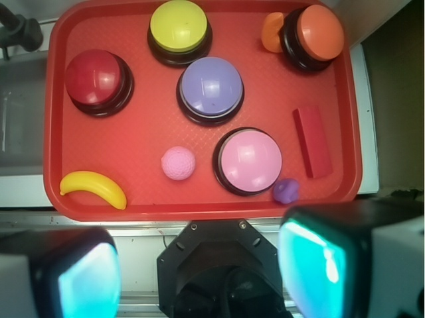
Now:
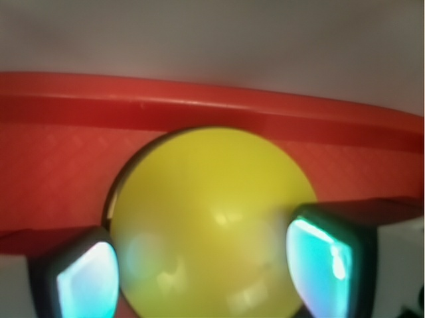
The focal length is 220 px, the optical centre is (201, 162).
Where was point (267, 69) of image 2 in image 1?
out of view
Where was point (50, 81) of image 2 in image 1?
out of view
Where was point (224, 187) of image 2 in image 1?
[176, 11]
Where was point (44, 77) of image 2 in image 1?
out of view
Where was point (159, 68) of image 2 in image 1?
out of view
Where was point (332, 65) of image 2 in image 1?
out of view
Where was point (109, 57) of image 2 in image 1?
out of view
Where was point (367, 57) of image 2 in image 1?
out of view
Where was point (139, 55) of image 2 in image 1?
out of view
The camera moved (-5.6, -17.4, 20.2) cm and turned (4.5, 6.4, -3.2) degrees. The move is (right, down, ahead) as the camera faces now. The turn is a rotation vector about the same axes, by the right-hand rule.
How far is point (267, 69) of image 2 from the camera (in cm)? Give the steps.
Same point in image 1: out of view, so can't triangulate
Depth by eye: about 8.7 cm
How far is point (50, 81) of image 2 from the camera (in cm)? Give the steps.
Same point in image 1: out of view, so can't triangulate
Depth by eye: about 8.6 cm
